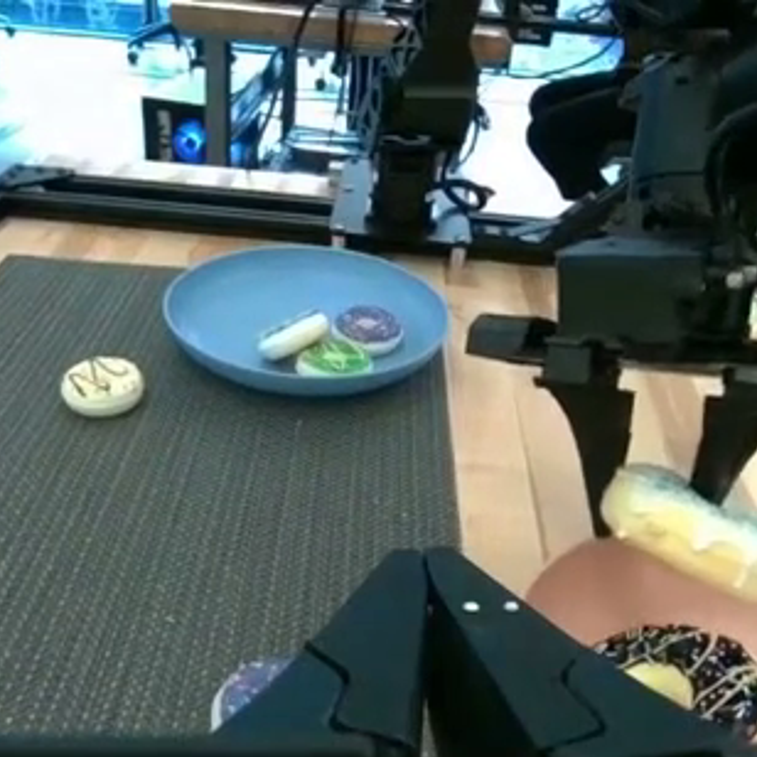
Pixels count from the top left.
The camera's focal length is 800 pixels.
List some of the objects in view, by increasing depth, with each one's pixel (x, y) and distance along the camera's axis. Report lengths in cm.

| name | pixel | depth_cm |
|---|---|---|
| white frosted donut | [99, 387] | 48.7 |
| green frosted donut | [335, 357] | 52.3 |
| white frosted donut | [305, 330] | 53.4 |
| purple frosted donut | [377, 330] | 57.1 |
| blue plate | [217, 310] | 59.6 |

